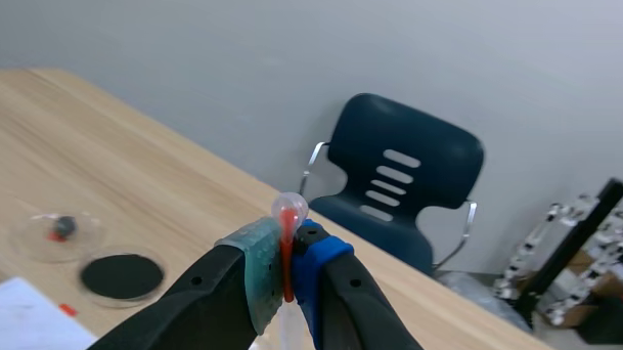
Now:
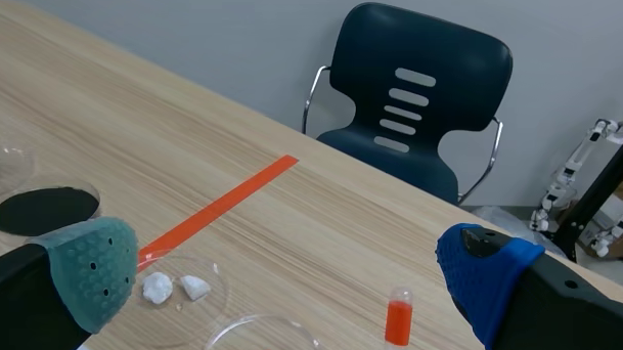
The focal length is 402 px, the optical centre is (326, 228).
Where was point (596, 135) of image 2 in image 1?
[552, 217]
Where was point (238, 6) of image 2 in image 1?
[252, 84]
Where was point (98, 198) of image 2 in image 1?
[161, 265]
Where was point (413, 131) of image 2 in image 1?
[397, 203]
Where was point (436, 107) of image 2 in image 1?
[418, 185]
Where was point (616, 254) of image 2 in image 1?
[569, 323]
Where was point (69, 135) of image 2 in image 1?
[129, 205]
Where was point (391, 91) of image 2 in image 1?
[379, 168]
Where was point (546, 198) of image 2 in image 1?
[508, 268]
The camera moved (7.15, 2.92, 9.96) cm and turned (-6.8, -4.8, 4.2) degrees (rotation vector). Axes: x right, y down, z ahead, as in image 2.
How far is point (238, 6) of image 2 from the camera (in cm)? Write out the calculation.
Same point in image 1: (252, 84)
Lens distortion: small
Without the rotation = (252, 84) rotated by (6.8, 4.8, -4.2) degrees = (271, 35)
Parallax in x = 271 - 238 = 33 px
Pixels from centre = 271 - 326 = -55 px
Depth = (focal length × move right - pixels from centre × move ahead) / parallax = (402 × 7.15 - (-55) × 9.96) / 33 = (2874.3 - (-547.8)) / 33 = 3422.1 / 33 = 103.7 cm
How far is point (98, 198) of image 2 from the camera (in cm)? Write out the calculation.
Same point in image 1: (161, 265)
Lens distortion: small
Without the rotation = (161, 265) rotated by (6.8, 4.8, -4.2) degrees = (201, 227)
Parallax in x = 201 - 98 = 103 px
Pixels from centre = 201 - 326 = -125 px
Depth = (focal length × move right - pixels from centre × move ahead) / parallax = (402 × 7.15 - (-125) × 9.96) / 103 = (2874.3 - (-1245)) / 103 = 4119.3 / 103 = 40.0 cm
